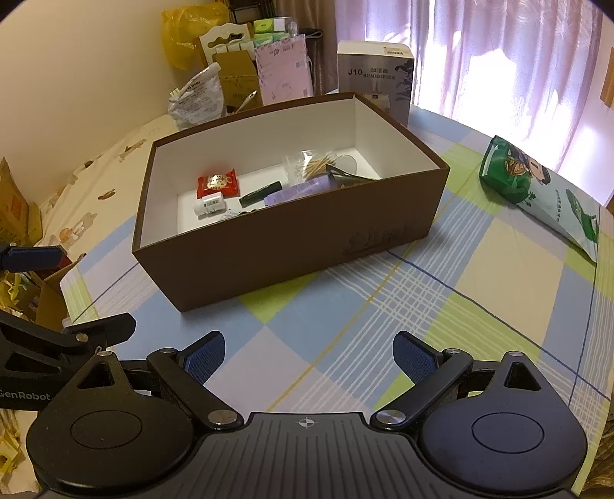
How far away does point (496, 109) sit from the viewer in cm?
103.8

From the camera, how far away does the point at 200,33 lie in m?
1.041

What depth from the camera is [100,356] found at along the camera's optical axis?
7.5 cm

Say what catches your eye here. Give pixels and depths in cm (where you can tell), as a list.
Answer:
- green snack bag [537,191]: 34.3 cm
- humidifier carton [374,76]: 41.1 cm
- brown box [268,253]: 29.6 cm
- purple tube [299,190]
- red packet [217,184]: 43.5 cm
- tablecloth [421,306]: 31.2 cm

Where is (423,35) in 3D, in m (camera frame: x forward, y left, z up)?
(0.998, -0.585, 1.148)

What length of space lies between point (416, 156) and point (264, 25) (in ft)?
4.529

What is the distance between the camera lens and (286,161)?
0.474 metres

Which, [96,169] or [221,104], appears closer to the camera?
[221,104]

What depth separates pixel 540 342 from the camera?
0.261 metres

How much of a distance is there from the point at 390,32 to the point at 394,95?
1.187 meters

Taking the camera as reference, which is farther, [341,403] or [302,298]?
[302,298]

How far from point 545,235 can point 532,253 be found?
65 millimetres

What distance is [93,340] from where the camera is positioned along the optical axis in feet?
0.373

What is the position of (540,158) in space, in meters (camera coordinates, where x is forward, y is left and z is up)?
(1.019, -1.190, 0.546)

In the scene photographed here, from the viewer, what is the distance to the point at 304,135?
0.456 metres

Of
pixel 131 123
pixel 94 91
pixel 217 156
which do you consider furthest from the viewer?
pixel 131 123

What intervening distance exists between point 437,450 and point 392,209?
0.285 m

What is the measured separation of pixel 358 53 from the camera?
38.1cm
